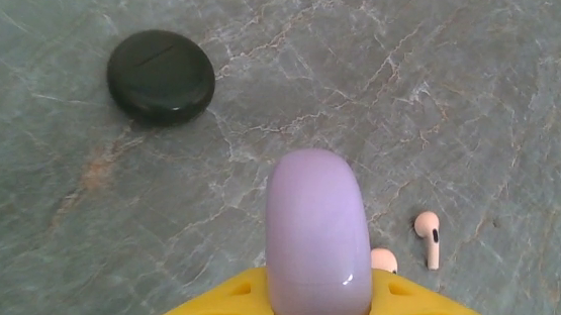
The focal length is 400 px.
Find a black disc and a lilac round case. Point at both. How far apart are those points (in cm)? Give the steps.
Black disc: pixel (161, 76), depth ≈ 18.3 cm
Lilac round case: pixel (313, 227), depth ≈ 7.0 cm
Gap in the image plane ≈ 8.5 cm
Depth gap = 18.3 − 7.0 = 11.3 cm
Total distance = √(gap in the image plane² + depth gap²) = √(8.5² + 11.3²) = 14.1 cm
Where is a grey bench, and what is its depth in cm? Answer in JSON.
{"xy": [482, 56], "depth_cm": 33.0}
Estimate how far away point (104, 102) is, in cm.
18.8
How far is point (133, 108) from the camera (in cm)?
17.8
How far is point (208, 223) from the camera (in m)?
0.19
